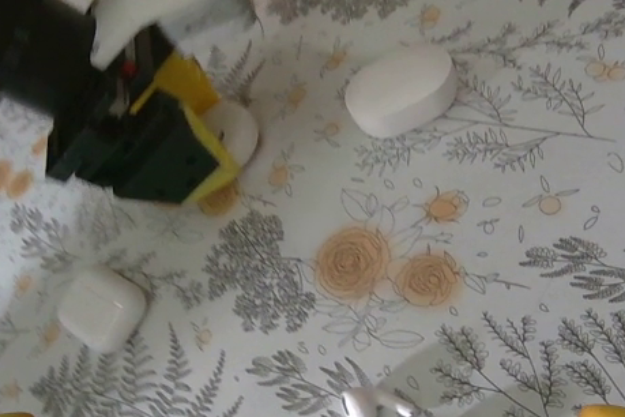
**Question:** left or right: which way does the white squarish pebble at pixel <101, 305> go to reach the white oval pebble at pixel <403, 91>?
**Answer:** right

**Question:** Estimate the width of the white oval pebble at pixel <403, 91>: is it above 10 cm? True or false?
**Answer:** false

**Question:** To head to the white squarish pebble at pixel <101, 305>, should the white oval pebble at pixel <403, 91> move down or up in the image?
**Answer:** down

